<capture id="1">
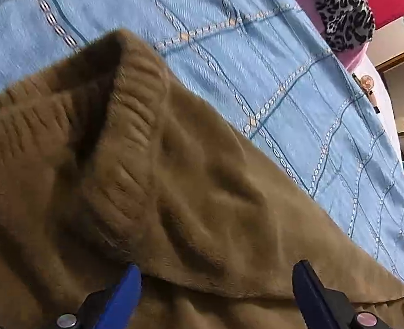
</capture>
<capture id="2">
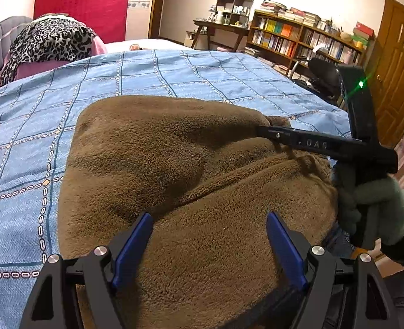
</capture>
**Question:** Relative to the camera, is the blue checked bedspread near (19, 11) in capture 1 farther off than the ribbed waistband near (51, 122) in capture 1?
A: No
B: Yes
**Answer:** B: Yes

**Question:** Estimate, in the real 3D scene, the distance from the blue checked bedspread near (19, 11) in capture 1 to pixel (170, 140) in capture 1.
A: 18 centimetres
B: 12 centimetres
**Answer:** A: 18 centimetres

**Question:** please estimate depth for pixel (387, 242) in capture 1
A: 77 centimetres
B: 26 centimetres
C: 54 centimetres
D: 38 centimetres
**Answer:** C: 54 centimetres

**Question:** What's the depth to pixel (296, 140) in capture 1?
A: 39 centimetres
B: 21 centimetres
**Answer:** A: 39 centimetres

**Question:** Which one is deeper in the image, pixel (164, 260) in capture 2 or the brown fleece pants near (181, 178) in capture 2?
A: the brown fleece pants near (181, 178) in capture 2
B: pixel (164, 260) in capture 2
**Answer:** A: the brown fleece pants near (181, 178) in capture 2

